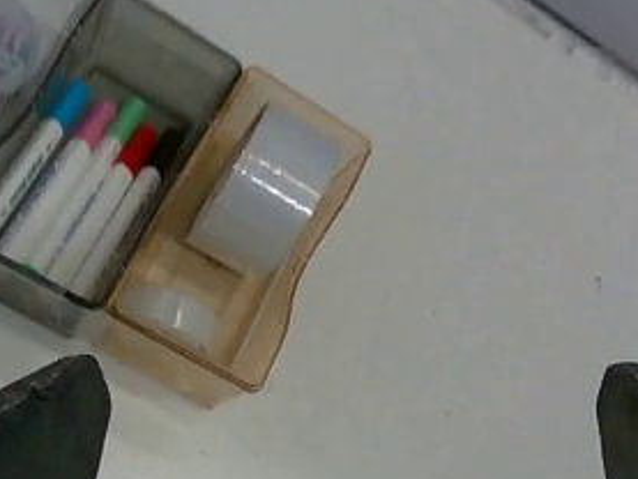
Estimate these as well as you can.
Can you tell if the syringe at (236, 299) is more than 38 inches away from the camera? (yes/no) No syringe in view
amber bin visible? (yes/no) Yes
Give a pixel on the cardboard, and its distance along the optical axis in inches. Cardboard not visible
I want to know how far the spot at (116, 289) is from the camera. Give it in inches. Digits only. 16.3
Depth of the spot at (477, 252) from the viewer in inches? Digits only. 23.0
What's the straight distance from the smoky grey bin at (8, 282) over to the spot at (236, 125) in inches? Digits only. 5.7
